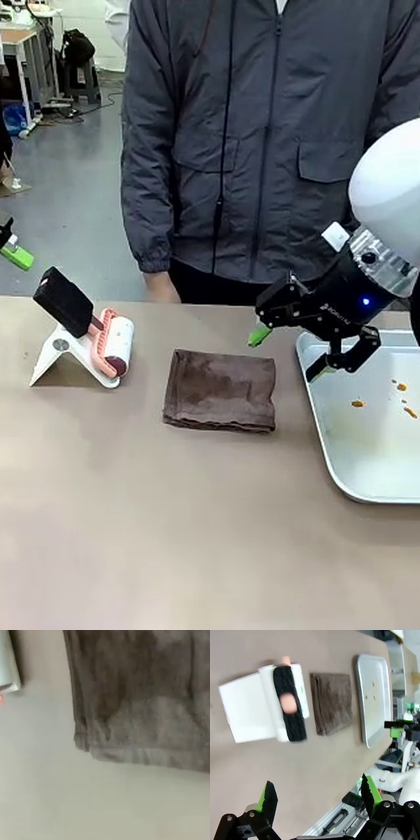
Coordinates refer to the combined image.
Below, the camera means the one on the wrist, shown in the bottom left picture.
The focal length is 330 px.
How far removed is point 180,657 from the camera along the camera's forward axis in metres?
0.235

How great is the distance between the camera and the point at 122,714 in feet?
0.915

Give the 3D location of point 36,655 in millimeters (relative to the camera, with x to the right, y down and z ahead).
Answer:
(-70, -85, 336)

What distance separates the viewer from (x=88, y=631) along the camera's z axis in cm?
27.8

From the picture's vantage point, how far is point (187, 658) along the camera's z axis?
0.232 m

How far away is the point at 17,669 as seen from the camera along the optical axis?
35.5 cm

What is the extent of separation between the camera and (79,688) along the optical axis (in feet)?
0.987

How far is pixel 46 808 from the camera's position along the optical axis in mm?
400

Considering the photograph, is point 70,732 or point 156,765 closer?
point 156,765

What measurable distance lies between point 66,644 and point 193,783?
168 mm

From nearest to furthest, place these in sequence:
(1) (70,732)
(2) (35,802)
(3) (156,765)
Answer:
(3) (156,765) → (1) (70,732) → (2) (35,802)

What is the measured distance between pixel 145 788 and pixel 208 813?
0.063 m

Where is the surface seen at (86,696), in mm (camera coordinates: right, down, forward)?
(-16, -35, 298)

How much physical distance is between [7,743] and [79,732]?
141 mm

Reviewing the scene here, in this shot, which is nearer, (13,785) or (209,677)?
(209,677)

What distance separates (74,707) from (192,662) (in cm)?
12.3

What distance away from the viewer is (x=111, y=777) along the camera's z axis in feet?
1.053

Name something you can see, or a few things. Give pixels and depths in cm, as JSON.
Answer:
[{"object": "cloth", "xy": [164, 663], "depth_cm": 24.5}]
